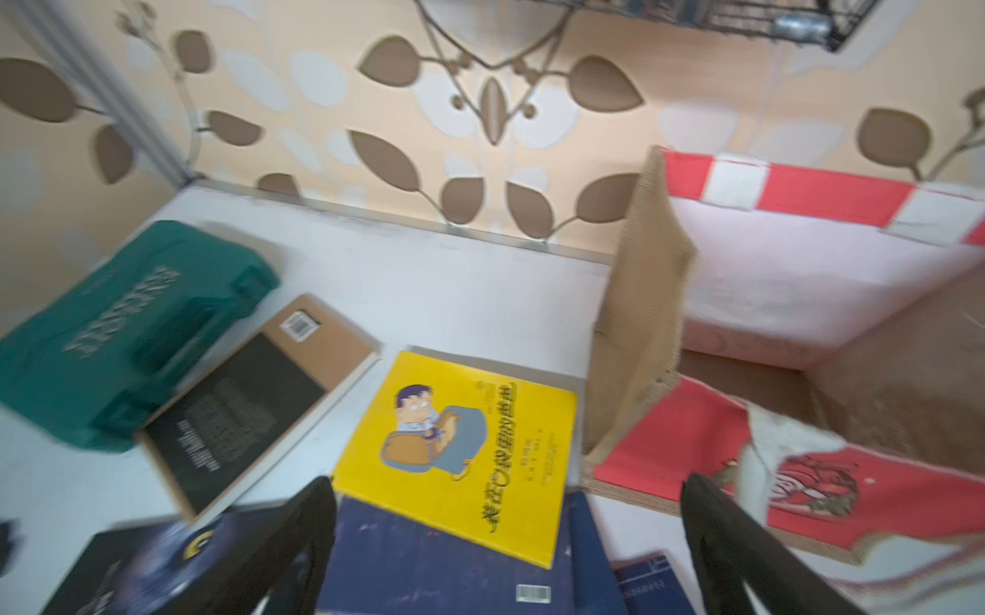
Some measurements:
<question>What's the straight-line gap from fingertip to the yellow-covered book, in inches? Roughly is fine. Leave out the unit.</question>
<answer>10</answer>
